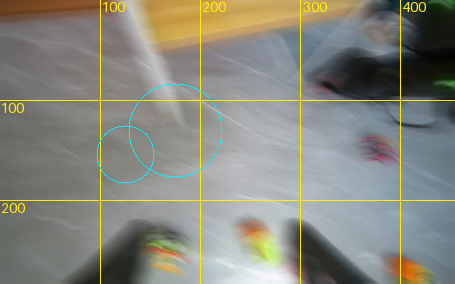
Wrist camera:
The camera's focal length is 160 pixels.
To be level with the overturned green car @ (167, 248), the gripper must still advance 2.8 in.
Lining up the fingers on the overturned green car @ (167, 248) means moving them 2.9 in to the left and 5.4 in down.
